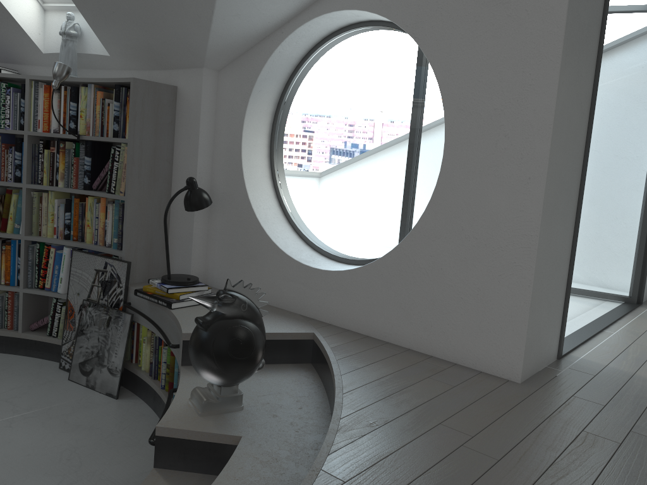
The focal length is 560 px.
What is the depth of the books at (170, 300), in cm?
349.4
